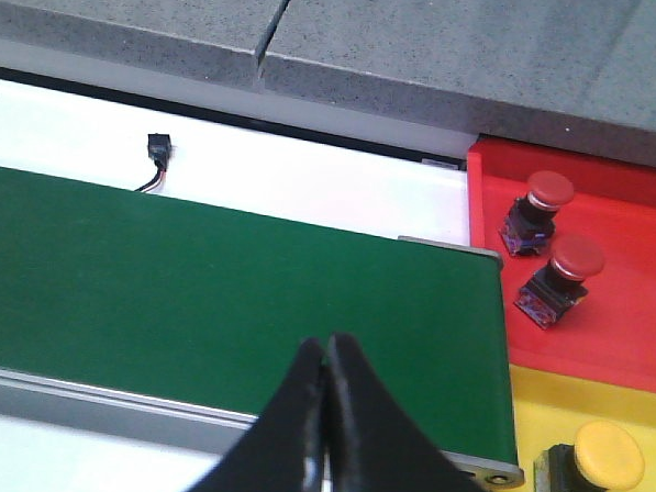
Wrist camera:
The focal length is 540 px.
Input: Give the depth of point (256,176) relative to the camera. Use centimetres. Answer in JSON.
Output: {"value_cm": 51.8}
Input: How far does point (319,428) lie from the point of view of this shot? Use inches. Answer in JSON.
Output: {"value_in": 3.3}
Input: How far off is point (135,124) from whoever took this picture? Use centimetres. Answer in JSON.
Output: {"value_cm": 54.5}
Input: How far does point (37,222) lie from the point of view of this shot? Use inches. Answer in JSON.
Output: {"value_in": 14.5}
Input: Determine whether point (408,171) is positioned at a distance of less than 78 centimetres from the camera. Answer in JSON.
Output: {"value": true}
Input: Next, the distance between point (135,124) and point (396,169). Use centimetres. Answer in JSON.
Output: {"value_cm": 26.7}
